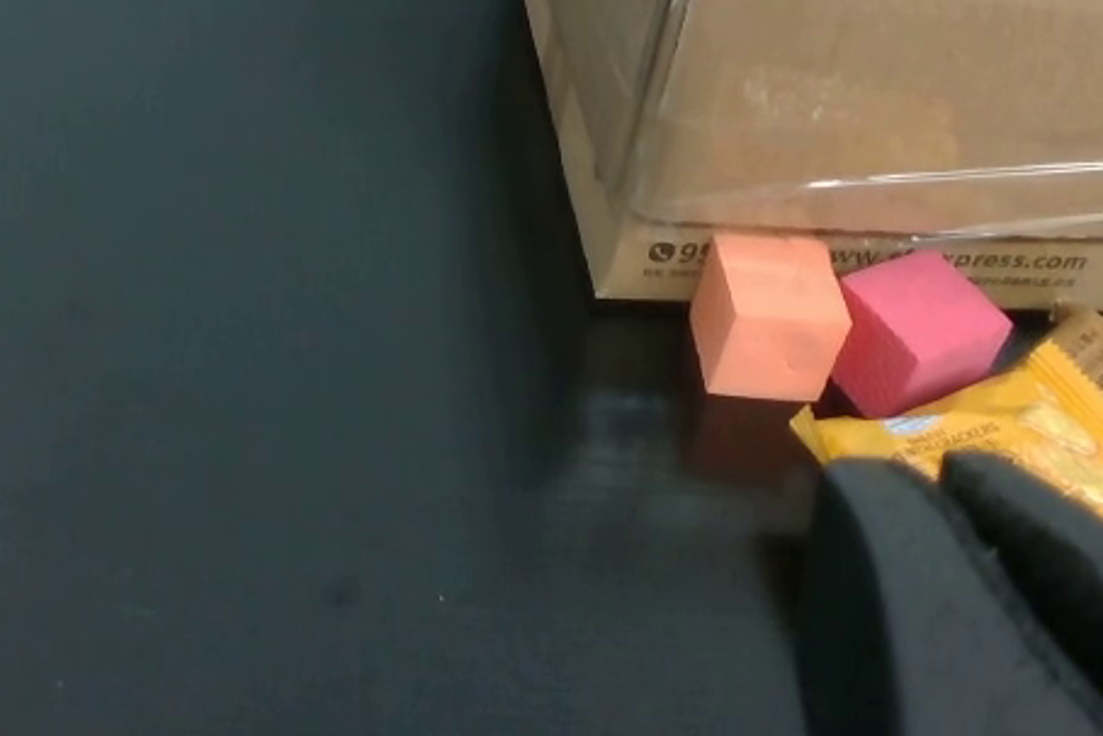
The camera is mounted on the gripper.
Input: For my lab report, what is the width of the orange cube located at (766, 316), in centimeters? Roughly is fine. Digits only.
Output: 5
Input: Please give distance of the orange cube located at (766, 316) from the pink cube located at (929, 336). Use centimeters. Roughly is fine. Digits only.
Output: 5
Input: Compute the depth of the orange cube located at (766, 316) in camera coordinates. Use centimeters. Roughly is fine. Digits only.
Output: 43
